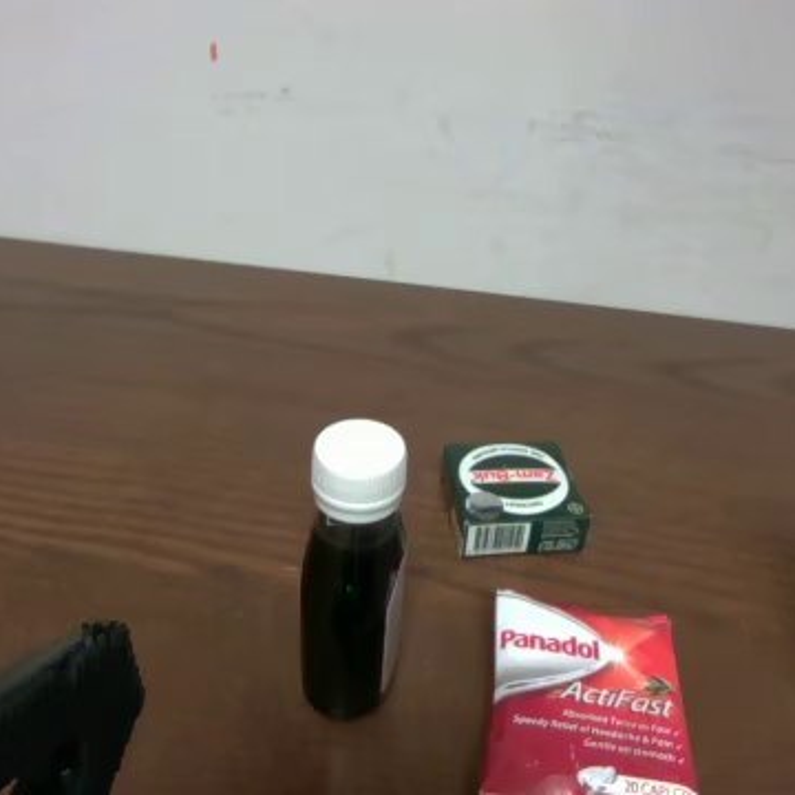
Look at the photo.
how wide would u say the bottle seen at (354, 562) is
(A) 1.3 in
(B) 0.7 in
A

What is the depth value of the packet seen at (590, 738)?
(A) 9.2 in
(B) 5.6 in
A

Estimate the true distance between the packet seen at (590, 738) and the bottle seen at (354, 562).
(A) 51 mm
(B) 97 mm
B

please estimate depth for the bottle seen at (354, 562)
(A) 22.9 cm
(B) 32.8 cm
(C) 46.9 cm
A

